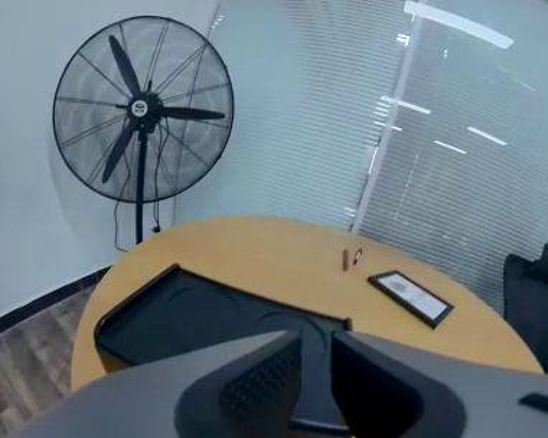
- true distance the spot at [478, 134] to the box at [182, 314]: 1.17 metres.
- camera range to the box at [182, 314]: 0.22 metres.
- line length the spot at [293, 149] to the spot at [277, 157]: 0.09 metres.
- camera-to-spot at [478, 134] distance: 0.66 metres.
- the spot at [430, 245] camera depth: 0.84 metres.
- depth to the spot at [172, 111]: 0.88 metres.
